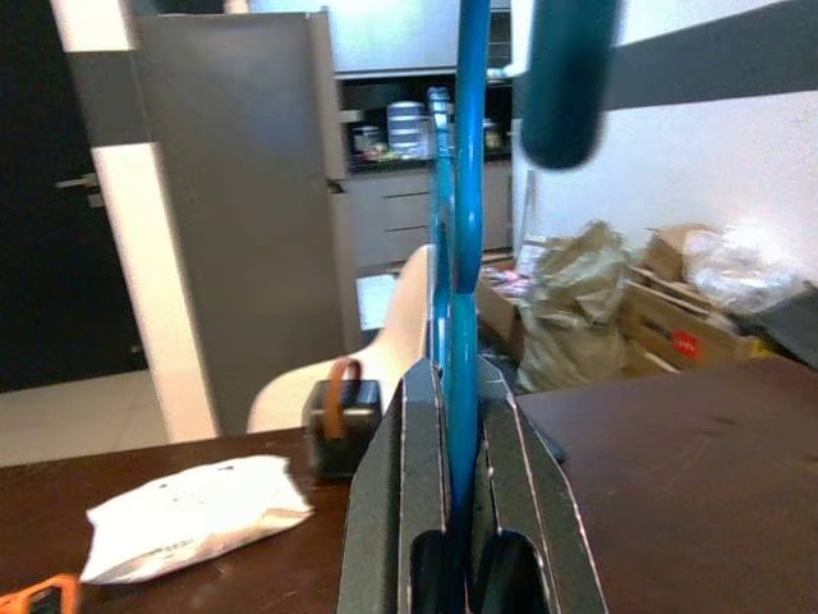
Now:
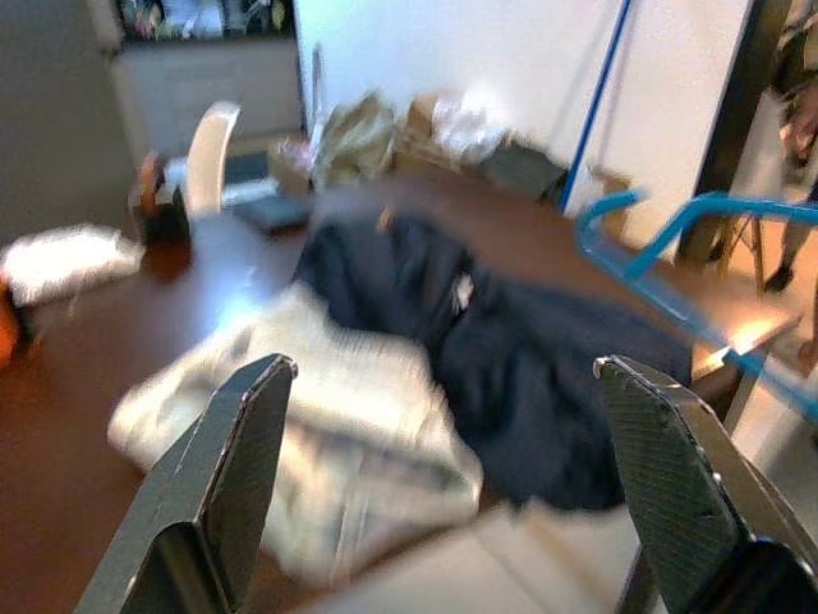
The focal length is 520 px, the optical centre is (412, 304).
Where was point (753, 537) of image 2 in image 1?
on the gripper
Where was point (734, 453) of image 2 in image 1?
on the gripper
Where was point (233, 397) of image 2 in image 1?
on the gripper
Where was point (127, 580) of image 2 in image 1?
out of view
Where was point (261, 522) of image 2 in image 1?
on the gripper
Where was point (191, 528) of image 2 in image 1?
on the gripper
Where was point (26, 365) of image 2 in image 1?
out of view
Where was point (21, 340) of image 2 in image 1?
out of view
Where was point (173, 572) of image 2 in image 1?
on the gripper
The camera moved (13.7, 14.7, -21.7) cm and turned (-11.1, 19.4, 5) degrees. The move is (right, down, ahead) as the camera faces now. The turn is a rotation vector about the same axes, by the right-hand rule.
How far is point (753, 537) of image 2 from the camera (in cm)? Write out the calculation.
In image 1: it moves with the camera, so can't triangulate
Depth by eye ≈ 6.5 cm
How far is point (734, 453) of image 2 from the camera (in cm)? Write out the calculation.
In image 1: it moves with the camera, so can't triangulate
Depth by eye ≈ 7.6 cm
